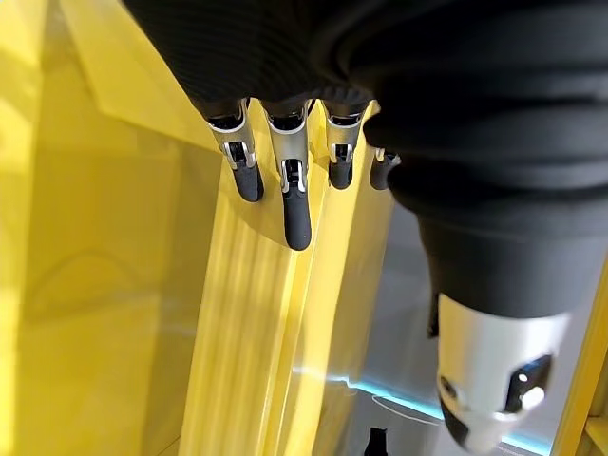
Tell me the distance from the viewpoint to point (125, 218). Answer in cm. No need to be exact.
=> 33
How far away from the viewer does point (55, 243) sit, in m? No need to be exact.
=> 0.27
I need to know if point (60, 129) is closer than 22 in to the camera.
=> yes
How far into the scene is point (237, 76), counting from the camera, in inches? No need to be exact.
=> 3
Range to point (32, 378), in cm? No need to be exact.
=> 27
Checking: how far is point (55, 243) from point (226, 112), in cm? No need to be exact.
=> 26
